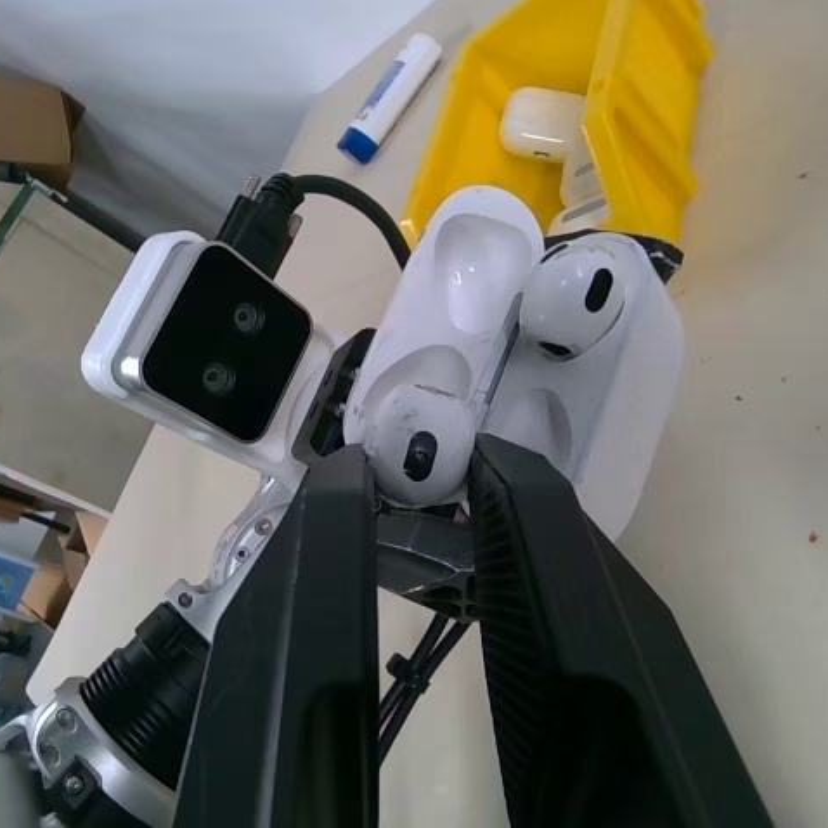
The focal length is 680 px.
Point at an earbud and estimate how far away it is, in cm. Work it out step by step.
Position in the image: (572, 304)
Edges: (530, 339), (613, 256)
Size in pixels = √((613 - 530)² + (339 - 256)²) = 117 px
Real size ≈ 1.8 cm
Depth = focal length · real size / size in pixels = 680 · 1.8 / 117 = 10.5 cm
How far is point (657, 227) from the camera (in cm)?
26.9
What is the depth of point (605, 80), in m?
0.251
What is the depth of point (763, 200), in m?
0.259
